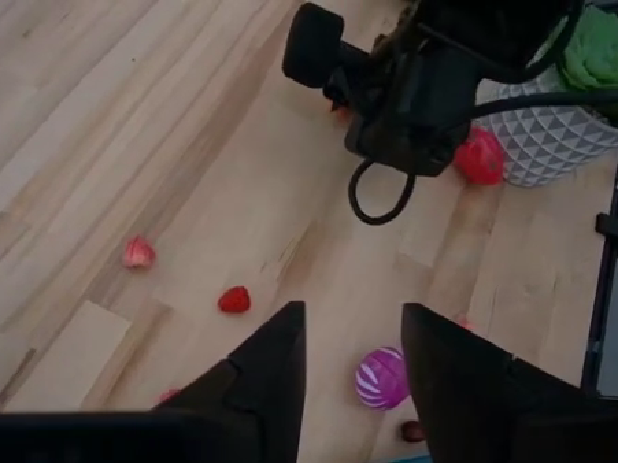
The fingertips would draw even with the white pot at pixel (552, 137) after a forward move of 37 centimeters.
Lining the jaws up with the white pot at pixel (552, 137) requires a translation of 23 centimeters to the right and 1 centimeter up.
